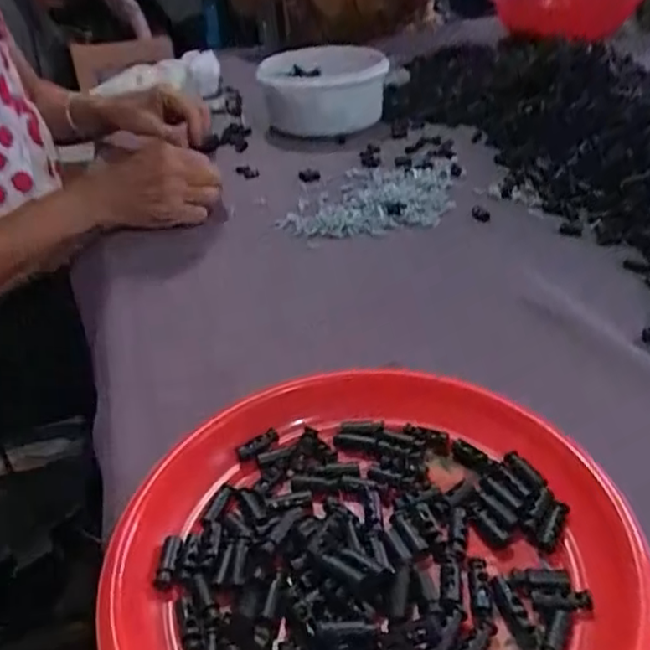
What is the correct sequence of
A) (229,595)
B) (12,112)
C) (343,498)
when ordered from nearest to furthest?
(229,595)
(343,498)
(12,112)

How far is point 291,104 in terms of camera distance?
825 millimetres

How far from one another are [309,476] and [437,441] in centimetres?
7.4

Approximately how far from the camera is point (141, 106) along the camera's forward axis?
69.4 cm

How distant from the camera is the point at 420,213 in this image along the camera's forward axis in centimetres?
59.9

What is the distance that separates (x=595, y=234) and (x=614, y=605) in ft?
1.144

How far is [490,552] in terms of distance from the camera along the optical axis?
297 mm

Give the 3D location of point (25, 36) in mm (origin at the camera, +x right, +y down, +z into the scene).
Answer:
(-805, -776, 1721)

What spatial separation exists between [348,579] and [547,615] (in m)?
0.084

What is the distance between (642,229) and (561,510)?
30.4cm

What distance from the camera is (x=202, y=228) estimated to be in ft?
2.005

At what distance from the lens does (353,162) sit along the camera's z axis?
74.7 centimetres

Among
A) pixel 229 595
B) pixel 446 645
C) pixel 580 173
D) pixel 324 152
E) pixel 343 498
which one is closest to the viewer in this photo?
pixel 446 645

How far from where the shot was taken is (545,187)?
58.8 cm

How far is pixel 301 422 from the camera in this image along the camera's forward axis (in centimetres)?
36.7

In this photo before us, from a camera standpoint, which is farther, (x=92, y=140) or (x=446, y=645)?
(x=92, y=140)

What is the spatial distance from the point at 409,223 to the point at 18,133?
0.411 m

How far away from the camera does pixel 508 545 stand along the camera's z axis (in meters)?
0.299

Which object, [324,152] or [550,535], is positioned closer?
[550,535]

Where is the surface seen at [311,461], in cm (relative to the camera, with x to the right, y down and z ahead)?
(-0.7, 7.4, 34.6)

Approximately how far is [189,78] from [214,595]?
895 mm

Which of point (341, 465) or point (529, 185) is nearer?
point (341, 465)

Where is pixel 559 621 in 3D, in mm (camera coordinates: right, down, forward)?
(97, 122, 265)
